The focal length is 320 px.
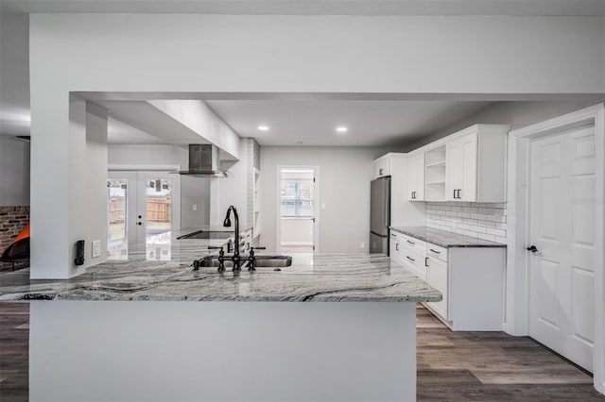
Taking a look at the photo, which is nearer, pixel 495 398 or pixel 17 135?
pixel 495 398

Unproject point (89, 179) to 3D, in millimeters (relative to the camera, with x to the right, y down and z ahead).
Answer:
(-1386, -138, 2090)

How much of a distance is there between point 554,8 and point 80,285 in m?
3.01

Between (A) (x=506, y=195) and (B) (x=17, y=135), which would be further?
(B) (x=17, y=135)

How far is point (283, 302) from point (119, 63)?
1672 mm

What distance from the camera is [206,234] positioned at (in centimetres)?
424

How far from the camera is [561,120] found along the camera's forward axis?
2.63m

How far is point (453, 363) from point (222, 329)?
1.98 meters

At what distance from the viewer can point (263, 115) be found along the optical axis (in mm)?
4137

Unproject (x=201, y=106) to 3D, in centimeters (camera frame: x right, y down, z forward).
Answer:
(-109, -103, 349)

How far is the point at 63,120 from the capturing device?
1.85 metres

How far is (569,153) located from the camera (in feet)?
8.87

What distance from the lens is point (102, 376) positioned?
6.01 feet

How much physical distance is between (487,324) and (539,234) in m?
1.04

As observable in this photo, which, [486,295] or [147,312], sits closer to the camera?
[147,312]

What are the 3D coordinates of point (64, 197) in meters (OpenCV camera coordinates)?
(-1.36, -0.02, 1.84)

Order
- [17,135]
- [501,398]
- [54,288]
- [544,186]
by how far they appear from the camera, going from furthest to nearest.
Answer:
[17,135] → [544,186] → [501,398] → [54,288]

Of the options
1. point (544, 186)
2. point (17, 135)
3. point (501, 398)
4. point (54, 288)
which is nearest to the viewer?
point (54, 288)

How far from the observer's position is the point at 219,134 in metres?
4.21

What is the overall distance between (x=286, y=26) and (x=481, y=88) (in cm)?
119

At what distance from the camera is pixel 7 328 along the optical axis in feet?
11.0

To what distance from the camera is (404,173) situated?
540 centimetres

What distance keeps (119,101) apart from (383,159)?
14.7 feet
